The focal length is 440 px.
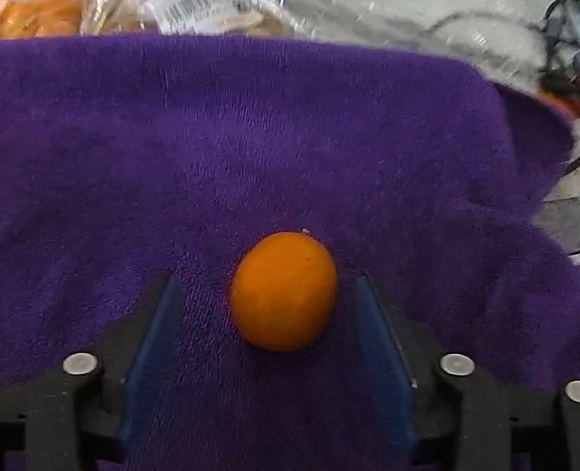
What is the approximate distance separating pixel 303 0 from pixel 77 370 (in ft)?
0.609

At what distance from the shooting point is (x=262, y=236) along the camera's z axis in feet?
0.518

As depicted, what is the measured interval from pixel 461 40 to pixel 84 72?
0.672ft

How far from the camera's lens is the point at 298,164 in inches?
6.82

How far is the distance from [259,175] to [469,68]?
0.098 metres

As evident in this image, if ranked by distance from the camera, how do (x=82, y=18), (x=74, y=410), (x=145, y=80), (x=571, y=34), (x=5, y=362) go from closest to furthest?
(x=74, y=410), (x=5, y=362), (x=145, y=80), (x=82, y=18), (x=571, y=34)

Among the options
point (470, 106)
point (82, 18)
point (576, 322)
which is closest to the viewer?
point (576, 322)

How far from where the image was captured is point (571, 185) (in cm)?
17.1

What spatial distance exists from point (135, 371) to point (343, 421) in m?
0.072

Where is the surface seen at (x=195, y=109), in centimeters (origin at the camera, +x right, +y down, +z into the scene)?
(-4.2, -5.6, 18.5)

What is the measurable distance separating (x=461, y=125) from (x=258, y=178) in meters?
0.083

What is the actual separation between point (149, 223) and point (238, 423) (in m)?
0.082

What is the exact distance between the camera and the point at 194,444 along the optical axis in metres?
0.121

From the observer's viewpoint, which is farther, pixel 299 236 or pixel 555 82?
pixel 555 82

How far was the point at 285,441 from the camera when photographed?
0.399ft

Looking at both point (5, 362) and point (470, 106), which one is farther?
point (470, 106)

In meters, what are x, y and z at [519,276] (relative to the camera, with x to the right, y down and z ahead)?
(0.067, 0.014, 0.115)

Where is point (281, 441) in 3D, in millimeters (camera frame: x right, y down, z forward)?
(-2, 63, 122)

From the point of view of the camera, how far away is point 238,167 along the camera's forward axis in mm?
174

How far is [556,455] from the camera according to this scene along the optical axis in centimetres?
5.7

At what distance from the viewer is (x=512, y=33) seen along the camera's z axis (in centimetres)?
21.9

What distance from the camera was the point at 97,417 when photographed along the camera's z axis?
67 millimetres

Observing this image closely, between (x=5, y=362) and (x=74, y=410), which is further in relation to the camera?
(x=5, y=362)
